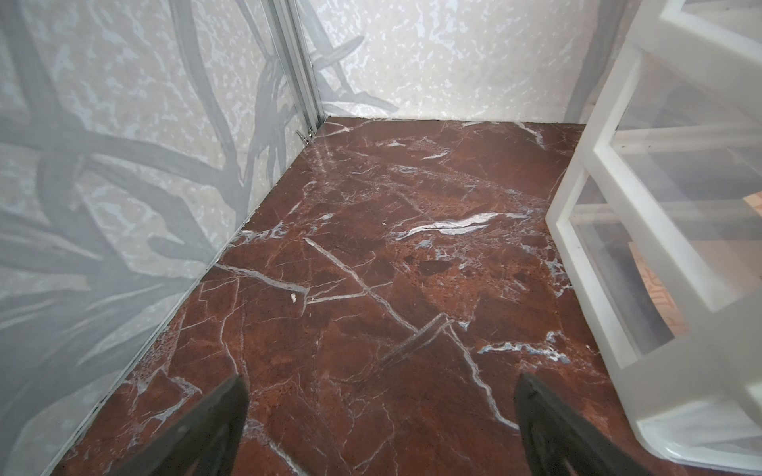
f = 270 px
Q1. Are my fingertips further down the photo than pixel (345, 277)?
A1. Yes.

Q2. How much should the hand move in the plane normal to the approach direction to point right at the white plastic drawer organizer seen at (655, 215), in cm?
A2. You'd move 13.3cm to the right and 3.8cm up.

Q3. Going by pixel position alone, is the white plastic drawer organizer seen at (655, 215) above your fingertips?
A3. Yes.

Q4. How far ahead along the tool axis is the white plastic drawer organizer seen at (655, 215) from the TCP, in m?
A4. 0.057m more.

